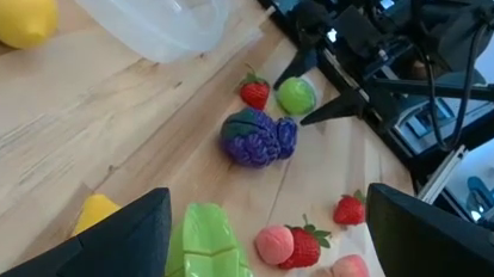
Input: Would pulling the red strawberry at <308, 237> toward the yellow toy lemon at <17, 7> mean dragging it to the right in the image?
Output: No.
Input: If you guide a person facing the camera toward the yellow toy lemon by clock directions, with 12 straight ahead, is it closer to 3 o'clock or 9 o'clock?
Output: 3 o'clock.
